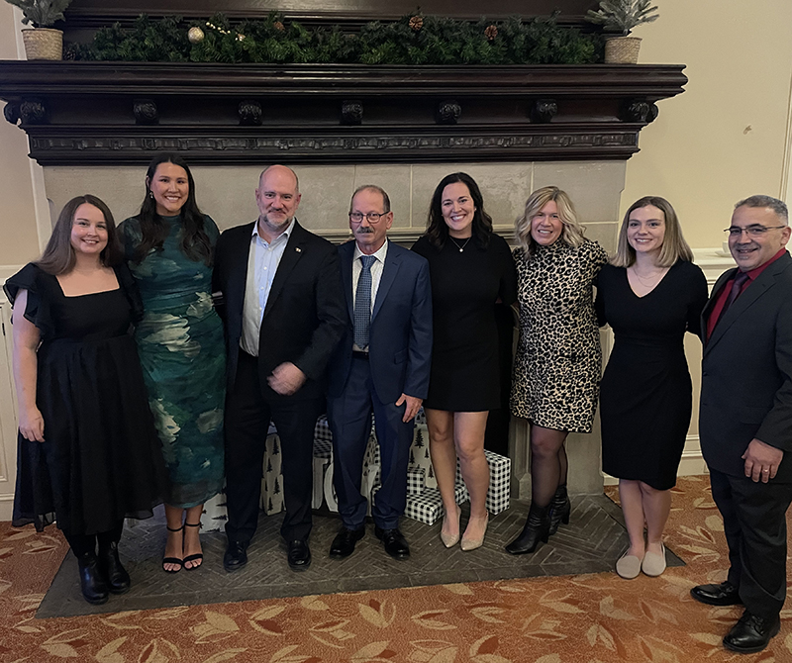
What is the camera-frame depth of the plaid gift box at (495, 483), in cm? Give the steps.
Opposite edges: (490, 451), (490, 514)
True span parallel to the image plane ≈ 33.6 cm
Span in the image = 514 - 451 = 63 px
Focal length ≈ 620 px
Distance from the camera = focal length × true span / span in the image = 620 × 33.6 / 63 = 330.7 cm
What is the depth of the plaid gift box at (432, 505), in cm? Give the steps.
Opposite edges: (406, 502), (467, 501)
True span parallel to the image plane ≈ 32.1 cm
Span in the image = √((467 - 406)² + (502 - 501)²) = 61 px
Distance from the camera = focal length × true span / span in the image = 620 × 32.1 / 61 = 326.3 cm
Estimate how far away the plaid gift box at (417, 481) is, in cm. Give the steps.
Opposite edges: (415, 464), (415, 494)
True span parallel to the image plane ≈ 15.9 cm
Span in the image = 494 - 464 = 30 px
Distance from the camera = focal length × true span / span in the image = 620 × 15.9 / 30 = 328.6 cm
